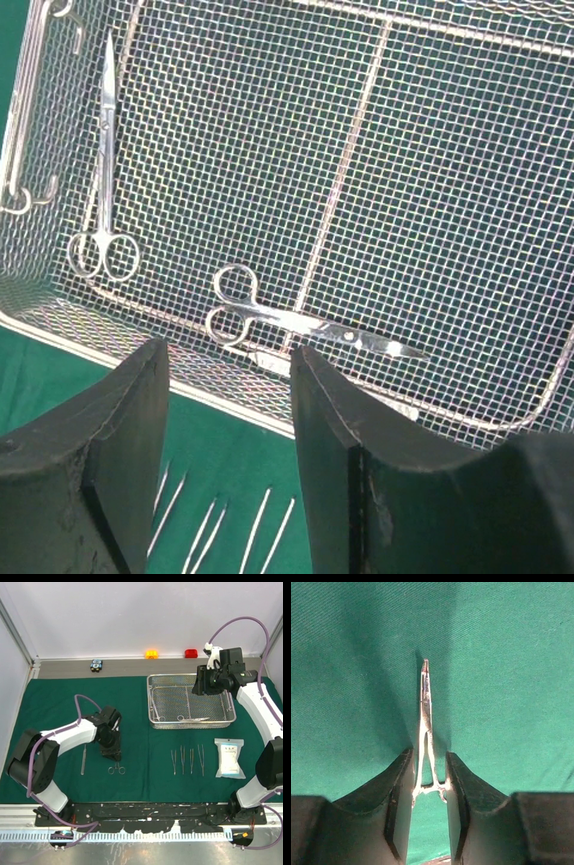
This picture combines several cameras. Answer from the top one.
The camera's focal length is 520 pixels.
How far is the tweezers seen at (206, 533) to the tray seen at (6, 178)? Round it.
10 inches
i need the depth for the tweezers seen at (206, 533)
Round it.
14 inches
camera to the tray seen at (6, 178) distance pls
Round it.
11 inches
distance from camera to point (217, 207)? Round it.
13 inches
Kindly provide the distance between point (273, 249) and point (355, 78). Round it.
4 inches
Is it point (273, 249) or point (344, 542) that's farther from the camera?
point (273, 249)
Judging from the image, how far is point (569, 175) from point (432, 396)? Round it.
6 inches
